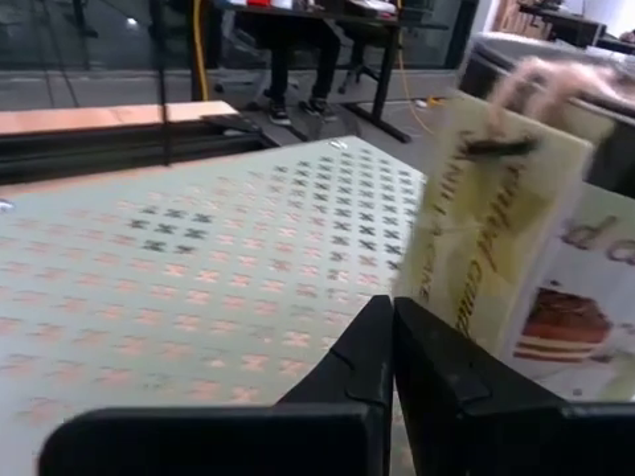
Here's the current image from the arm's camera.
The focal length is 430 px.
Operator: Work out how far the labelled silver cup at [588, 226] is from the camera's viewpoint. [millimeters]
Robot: Looks like 71 millimeters.
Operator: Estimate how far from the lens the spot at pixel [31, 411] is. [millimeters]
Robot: Approximately 108 millimeters.
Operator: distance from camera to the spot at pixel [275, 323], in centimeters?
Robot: It's roughly 14.0 centimeters from the lens.
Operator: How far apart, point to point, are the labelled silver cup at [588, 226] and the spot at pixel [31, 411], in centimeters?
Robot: Approximately 12.9 centimeters.
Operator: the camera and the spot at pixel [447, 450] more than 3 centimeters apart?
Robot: Yes.
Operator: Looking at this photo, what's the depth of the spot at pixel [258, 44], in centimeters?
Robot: Approximately 252.3 centimeters.
